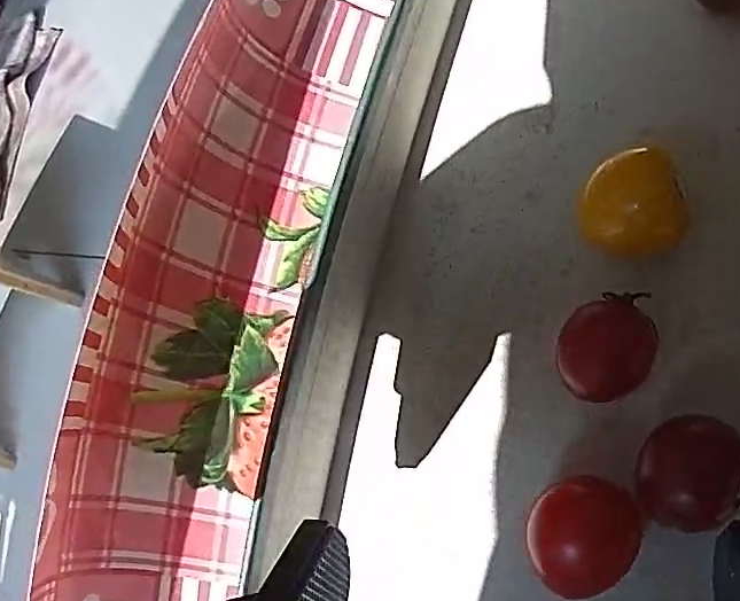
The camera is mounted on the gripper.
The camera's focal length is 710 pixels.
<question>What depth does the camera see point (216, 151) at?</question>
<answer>15.5 cm.</answer>
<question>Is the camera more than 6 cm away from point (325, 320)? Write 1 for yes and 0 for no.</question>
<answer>1</answer>
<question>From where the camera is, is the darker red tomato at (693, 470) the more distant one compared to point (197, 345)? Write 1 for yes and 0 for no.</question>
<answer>0</answer>
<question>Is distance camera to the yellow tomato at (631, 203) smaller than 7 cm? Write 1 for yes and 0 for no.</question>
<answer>0</answer>
